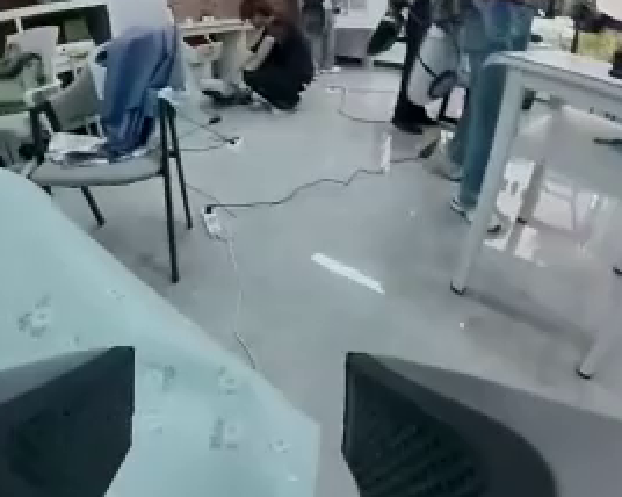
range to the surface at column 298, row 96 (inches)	109.1
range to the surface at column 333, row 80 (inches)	155.5
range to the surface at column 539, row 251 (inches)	60.1
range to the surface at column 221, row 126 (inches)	98.7
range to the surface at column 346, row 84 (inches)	151.2
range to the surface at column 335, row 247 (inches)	57.0
